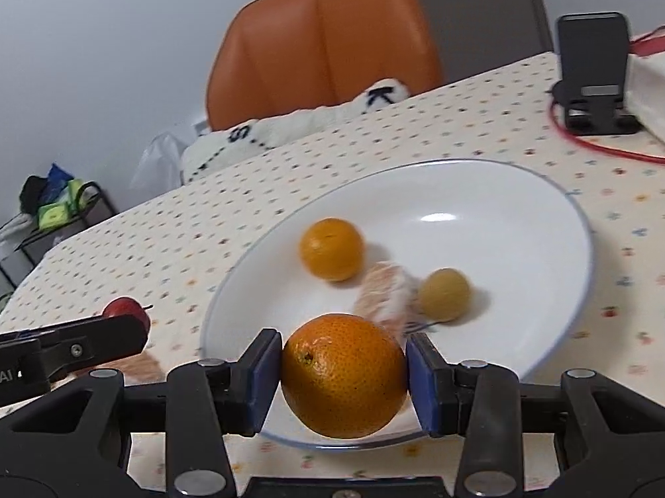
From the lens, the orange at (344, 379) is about 4.7 inches away.
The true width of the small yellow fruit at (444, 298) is 1.0 inches.
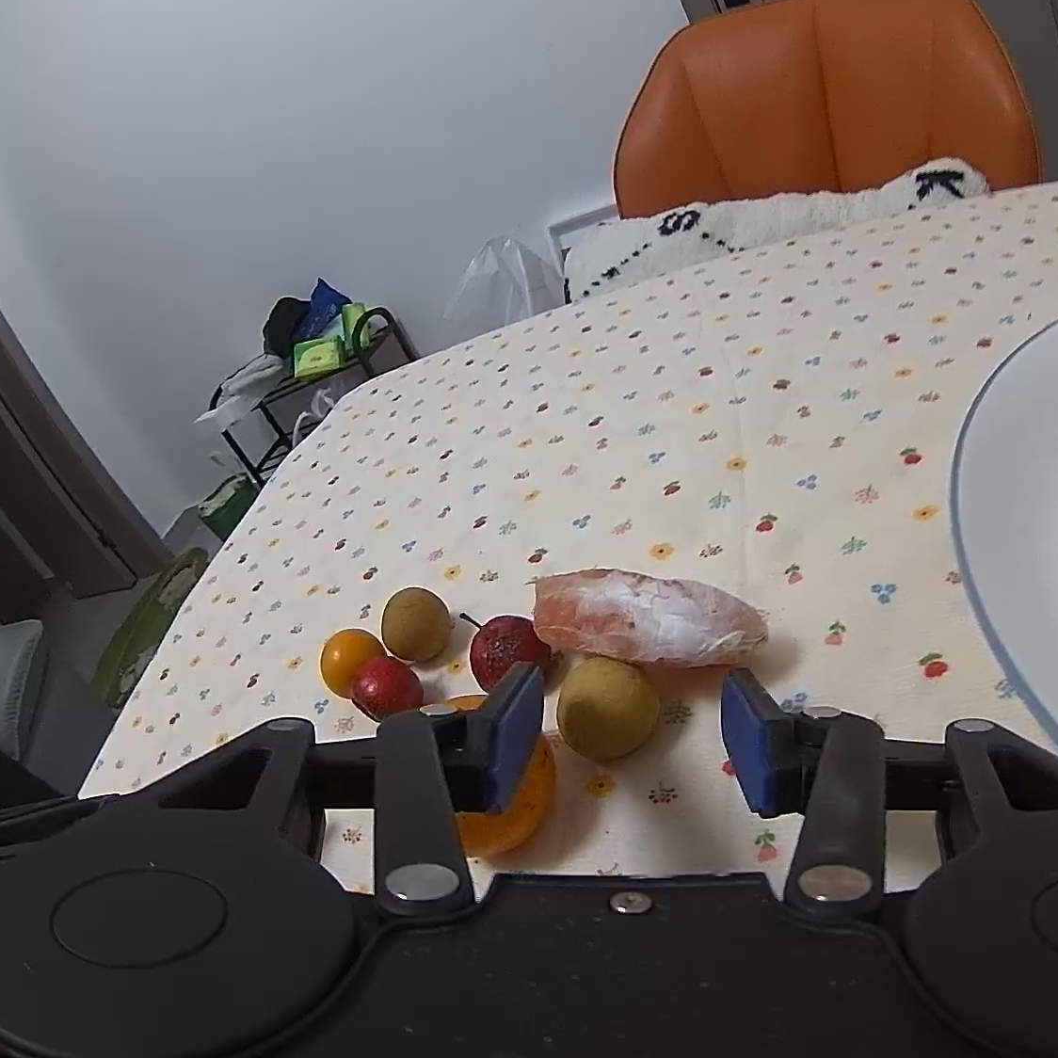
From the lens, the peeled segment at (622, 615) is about 6.9 inches away.
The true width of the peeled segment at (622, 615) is 0.9 inches.
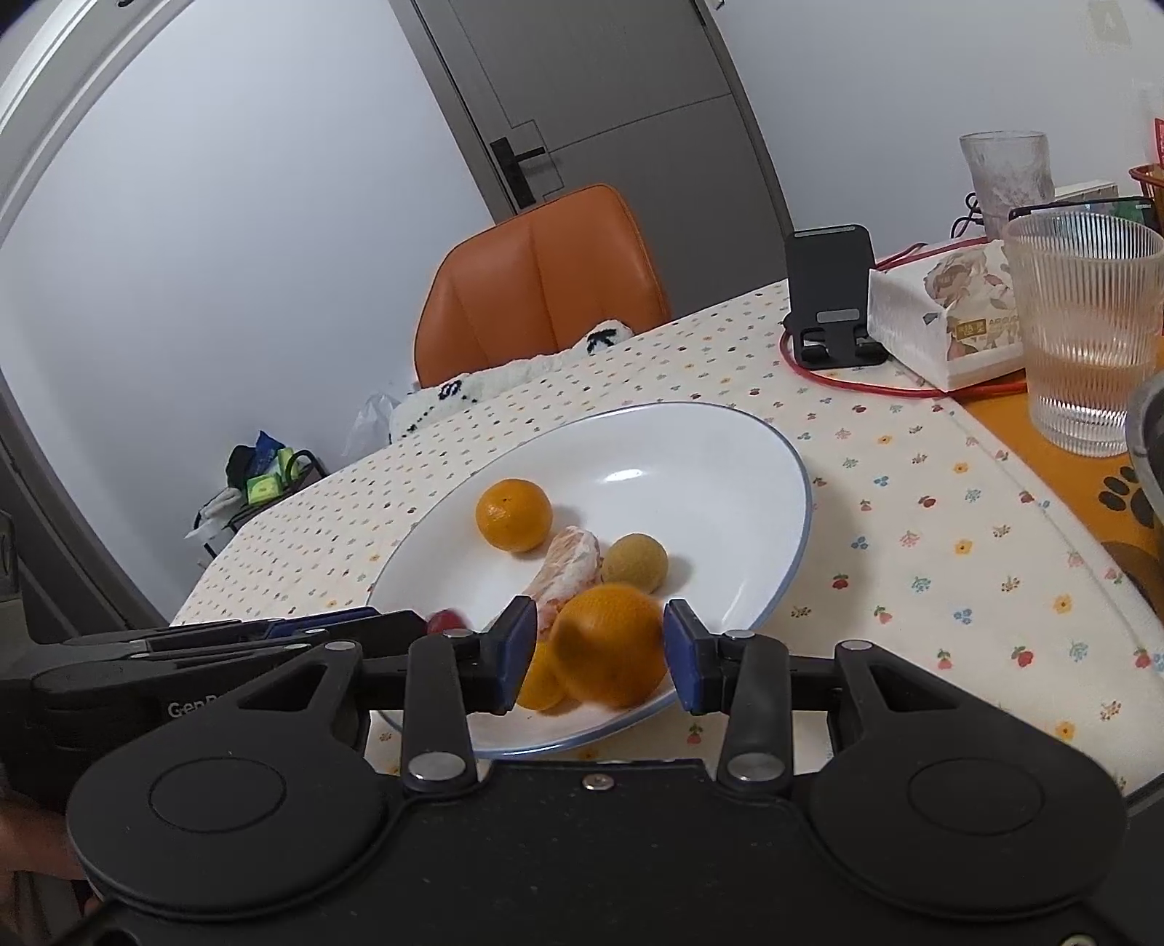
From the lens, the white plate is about 10.1 inches away.
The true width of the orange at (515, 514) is 1.6 inches.
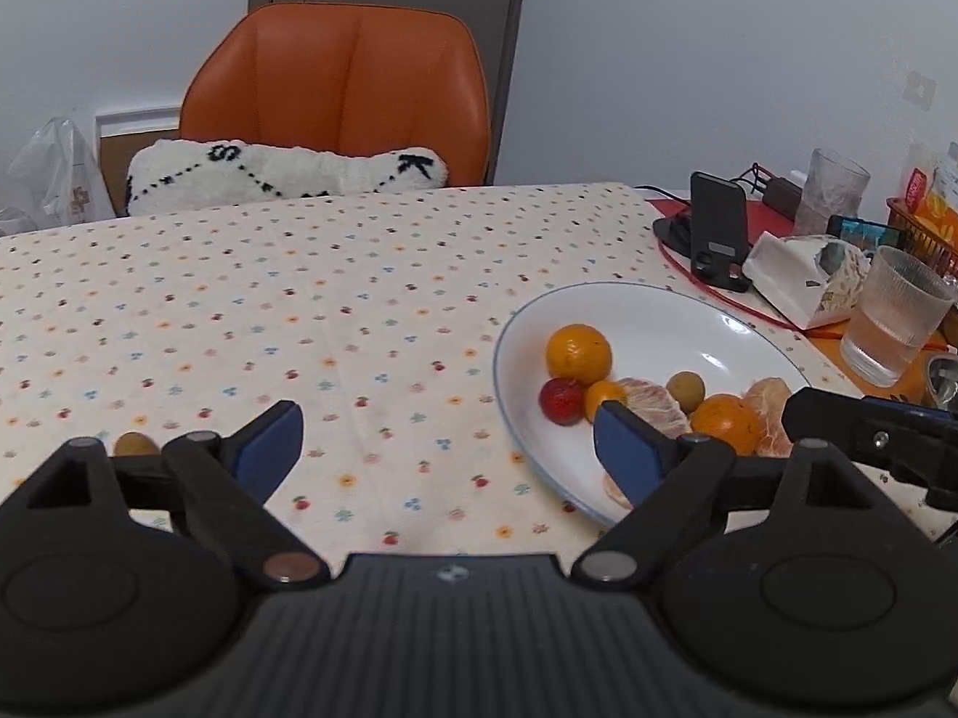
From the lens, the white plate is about 13.5 inches away.
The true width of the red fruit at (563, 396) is 0.9 inches.
